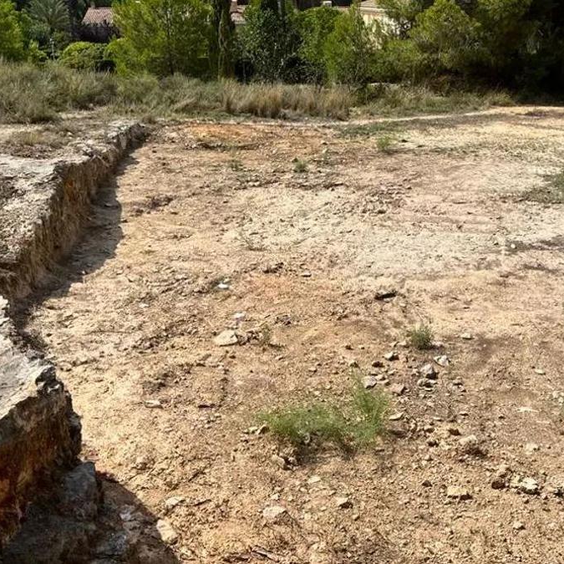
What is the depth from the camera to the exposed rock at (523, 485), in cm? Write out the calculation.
Opposite edges: (510, 482), (541, 488)
True size across the line of sight ≈ 15.2 cm
Apparent size = √((541 - 510)² + (488 - 482)²) = 32 px
Focal length ≈ 710 px
Distance = focal length × true size / apparent size = 710 × 15.2 / 32 = 337.2 cm
